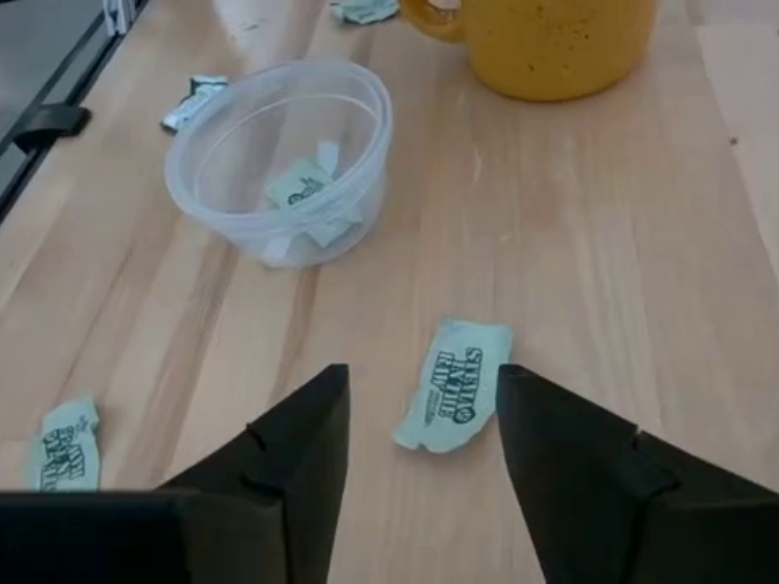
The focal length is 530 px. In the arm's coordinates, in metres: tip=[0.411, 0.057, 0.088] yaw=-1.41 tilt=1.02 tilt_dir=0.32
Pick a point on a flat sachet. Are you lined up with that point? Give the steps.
Flat sachet: at (455, 383)
Where the gripper would land if lowered vertically: (469, 507)
Offset right in the image ≈ -0.001 m
Offset up in the image ≈ 0.045 m
Image right, in the arm's axes = (cos(yaw), sin(yaw)) = (cos(-1.41), sin(-1.41)) = (0.160, -0.987)
Image up, in the arm's axes = (-sin(yaw), cos(yaw)) = (0.987, 0.160)
Move = offset right × image right + offset up × image up = -0.001 × (0.160, -0.987) + 0.045 × (0.987, 0.160) = (0.044, 0.008) m
Goal = tip + move = (0.411, 0.057) + (0.044, 0.008) = (0.455, 0.065) m
Distance to move = √(0.044² + 0.008²) = 0.045 m
Lined up (within 0.02 m)? 0.045 ≥ 0.02, so no
